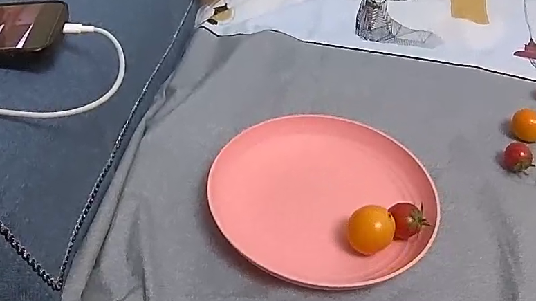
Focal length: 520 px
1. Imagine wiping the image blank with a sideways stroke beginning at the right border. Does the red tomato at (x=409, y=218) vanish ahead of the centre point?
yes
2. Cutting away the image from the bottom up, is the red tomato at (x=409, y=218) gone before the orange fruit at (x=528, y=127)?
yes
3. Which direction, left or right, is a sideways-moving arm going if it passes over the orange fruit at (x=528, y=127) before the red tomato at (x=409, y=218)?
left
